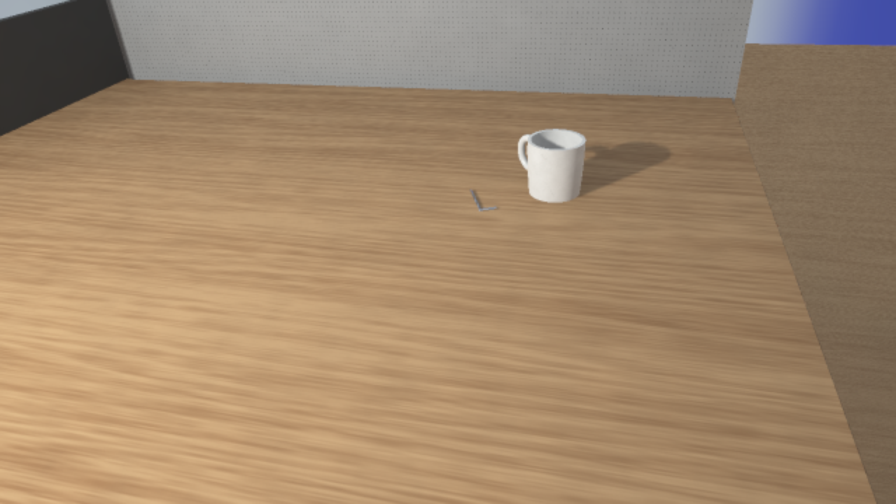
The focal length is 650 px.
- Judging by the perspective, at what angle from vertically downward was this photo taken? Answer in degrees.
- about 59 deg
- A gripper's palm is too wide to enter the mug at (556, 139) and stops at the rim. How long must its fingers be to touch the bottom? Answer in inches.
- about 2.7 inches
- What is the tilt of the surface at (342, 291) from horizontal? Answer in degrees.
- about 0 deg
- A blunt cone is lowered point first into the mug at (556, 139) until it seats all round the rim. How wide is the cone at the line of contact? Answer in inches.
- about 2.6 inches
